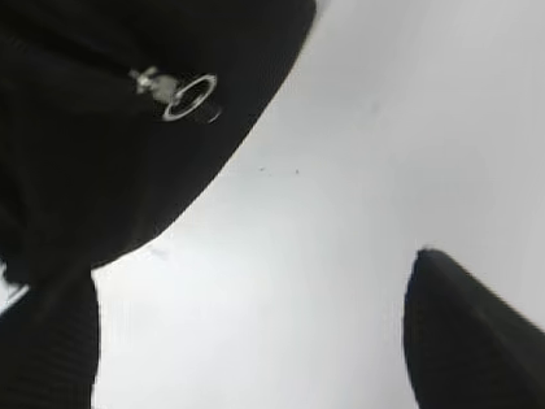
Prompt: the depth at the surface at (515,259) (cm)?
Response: About 35.8 cm

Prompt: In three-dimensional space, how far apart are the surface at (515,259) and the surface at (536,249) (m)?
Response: About 0.012 m

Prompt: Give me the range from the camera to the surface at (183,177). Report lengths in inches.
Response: About 10.9 in

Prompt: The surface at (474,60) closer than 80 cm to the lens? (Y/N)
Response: Y

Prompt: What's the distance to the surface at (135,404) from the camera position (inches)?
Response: About 14.9 in

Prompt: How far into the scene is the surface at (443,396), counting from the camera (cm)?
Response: About 10.4 cm

